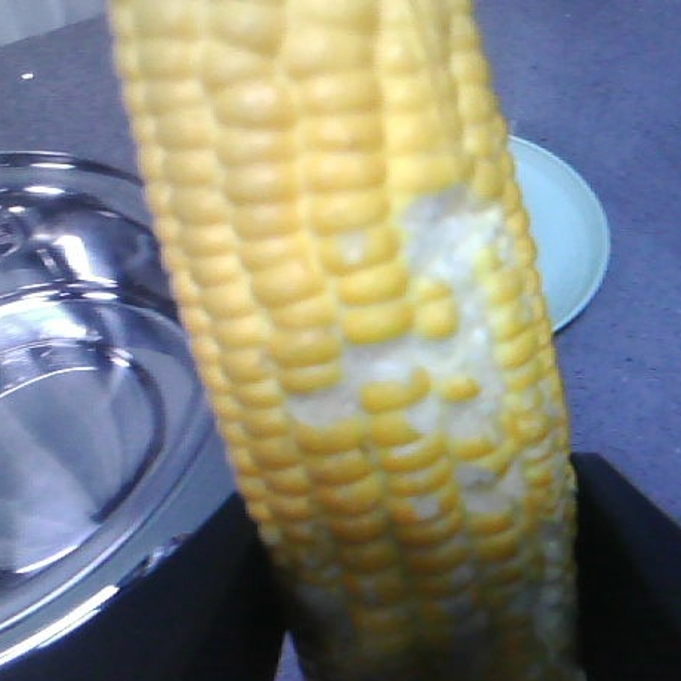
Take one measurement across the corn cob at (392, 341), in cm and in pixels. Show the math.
True size ≈ 4.2 cm
Edges: (206, 386), (543, 305)
Apparent size = √((543 - 206)² + (386 - 305)²) = 347 px
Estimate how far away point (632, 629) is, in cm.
6.9
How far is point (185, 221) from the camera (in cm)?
7.8
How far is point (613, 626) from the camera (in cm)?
7.0
